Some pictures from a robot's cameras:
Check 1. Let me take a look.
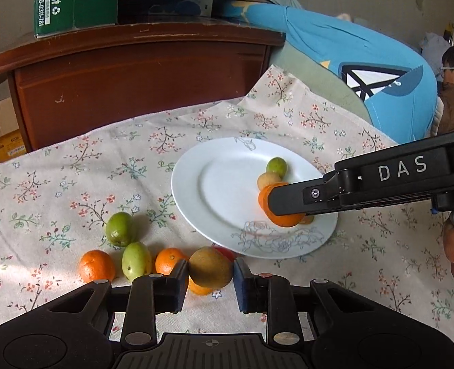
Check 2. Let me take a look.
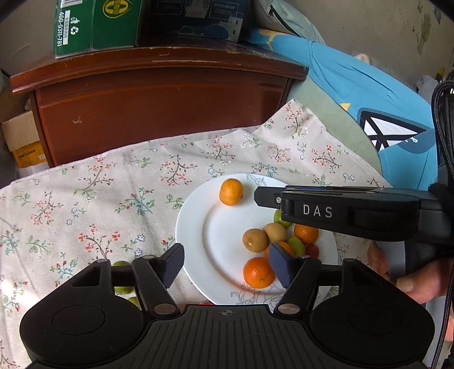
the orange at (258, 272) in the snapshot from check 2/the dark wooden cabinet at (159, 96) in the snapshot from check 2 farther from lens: the dark wooden cabinet
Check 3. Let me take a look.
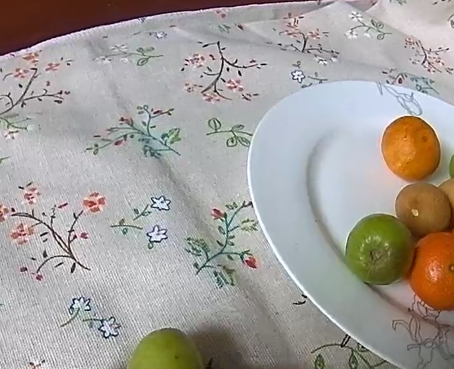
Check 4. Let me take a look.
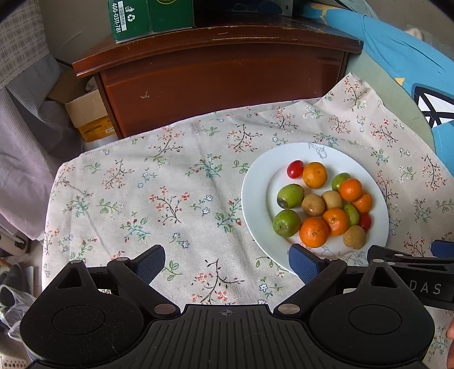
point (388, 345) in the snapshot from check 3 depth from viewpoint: 7 inches
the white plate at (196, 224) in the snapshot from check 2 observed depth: 9 inches
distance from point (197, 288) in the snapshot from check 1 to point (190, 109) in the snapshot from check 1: 13 inches
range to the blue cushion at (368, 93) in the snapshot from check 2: 10 inches
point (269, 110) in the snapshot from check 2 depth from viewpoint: 16 inches
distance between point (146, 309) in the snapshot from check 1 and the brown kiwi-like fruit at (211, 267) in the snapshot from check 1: 3 inches
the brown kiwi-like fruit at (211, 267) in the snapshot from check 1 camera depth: 5 inches
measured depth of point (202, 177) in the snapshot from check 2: 12 inches
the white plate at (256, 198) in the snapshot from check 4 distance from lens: 10 inches
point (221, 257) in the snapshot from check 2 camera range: 9 inches
